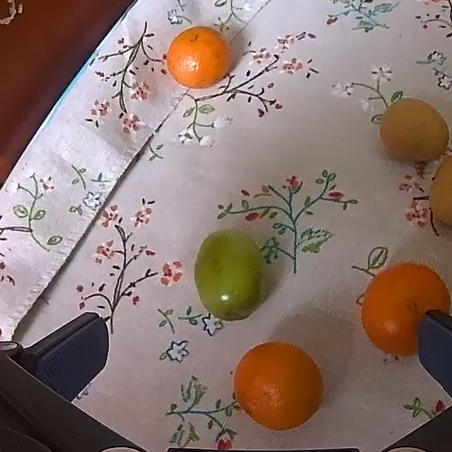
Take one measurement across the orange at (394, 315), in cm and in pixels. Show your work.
Real span ≈ 3.3 cm
Opposite edges: (372, 342), (432, 270)
Span in the image = √((432 - 372)² + (342 - 270)²) = 94 px
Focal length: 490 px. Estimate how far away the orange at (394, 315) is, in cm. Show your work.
Depth = focal length · real span / span in the image = 490 · 3.3 / 94 = 17.2 cm
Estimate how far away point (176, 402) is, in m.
0.183
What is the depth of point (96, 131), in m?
0.231
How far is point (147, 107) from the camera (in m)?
0.250
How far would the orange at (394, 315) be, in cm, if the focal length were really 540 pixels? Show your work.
Depth = focal length · real span / span in the image = 540 · 3.3 / 94 = 19.0 cm
